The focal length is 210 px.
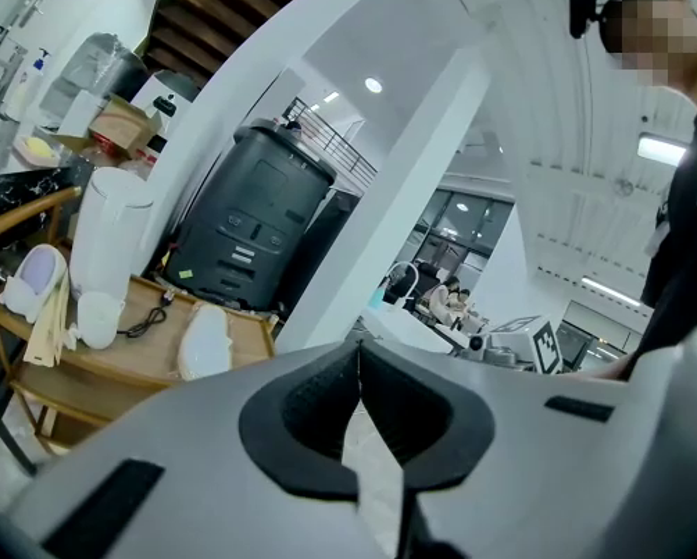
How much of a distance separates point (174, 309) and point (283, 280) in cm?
97.8

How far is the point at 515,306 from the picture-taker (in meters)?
4.264

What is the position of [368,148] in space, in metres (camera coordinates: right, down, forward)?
(0.535, -3.587, 5.004)

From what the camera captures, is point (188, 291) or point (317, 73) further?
point (317, 73)

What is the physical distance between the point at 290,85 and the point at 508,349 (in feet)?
8.081

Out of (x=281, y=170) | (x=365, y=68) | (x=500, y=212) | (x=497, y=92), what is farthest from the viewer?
(x=500, y=212)

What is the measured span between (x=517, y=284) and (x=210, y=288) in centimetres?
595.2

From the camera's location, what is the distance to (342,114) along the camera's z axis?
170.43 inches

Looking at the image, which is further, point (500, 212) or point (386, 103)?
point (500, 212)

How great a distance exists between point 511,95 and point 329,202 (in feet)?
5.994

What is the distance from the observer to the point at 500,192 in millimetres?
4624

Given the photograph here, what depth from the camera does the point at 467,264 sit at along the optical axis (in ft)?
18.208

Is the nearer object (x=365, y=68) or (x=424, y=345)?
(x=424, y=345)

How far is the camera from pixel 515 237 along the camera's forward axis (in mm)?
4584

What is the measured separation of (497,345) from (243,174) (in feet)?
3.379

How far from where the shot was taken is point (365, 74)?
3138 mm

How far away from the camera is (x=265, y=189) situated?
883 mm

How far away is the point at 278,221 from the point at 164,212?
53.3cm

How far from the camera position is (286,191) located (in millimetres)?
943

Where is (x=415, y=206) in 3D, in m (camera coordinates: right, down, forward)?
(0.325, -0.345, 0.929)

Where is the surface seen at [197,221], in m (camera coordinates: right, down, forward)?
(-0.691, -0.238, 0.818)

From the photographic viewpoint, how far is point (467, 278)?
17.861 feet

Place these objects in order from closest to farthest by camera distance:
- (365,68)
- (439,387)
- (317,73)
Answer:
(439,387) < (365,68) < (317,73)
